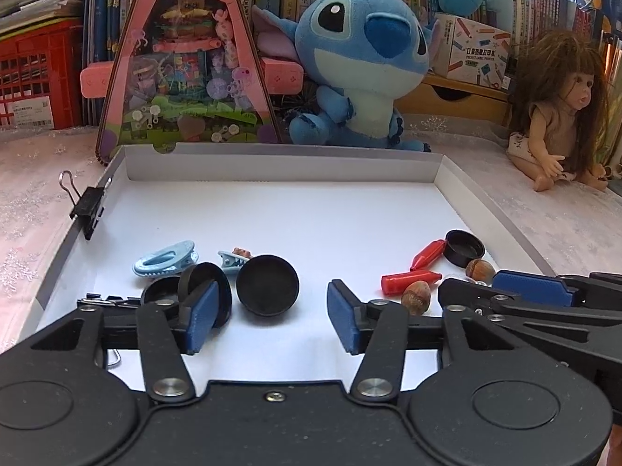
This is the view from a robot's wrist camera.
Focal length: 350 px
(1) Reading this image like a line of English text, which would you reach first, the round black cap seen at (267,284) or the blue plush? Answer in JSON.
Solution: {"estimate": "the round black cap"}
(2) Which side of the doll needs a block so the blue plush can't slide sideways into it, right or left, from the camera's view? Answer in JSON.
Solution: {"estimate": "left"}
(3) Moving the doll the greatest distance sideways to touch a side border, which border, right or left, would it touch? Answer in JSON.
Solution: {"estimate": "left"}
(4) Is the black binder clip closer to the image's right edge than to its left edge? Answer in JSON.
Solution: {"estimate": "no"}
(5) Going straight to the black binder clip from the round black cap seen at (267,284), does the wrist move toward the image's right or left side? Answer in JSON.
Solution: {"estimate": "left"}
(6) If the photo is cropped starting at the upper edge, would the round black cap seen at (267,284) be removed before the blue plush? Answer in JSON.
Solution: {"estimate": "no"}
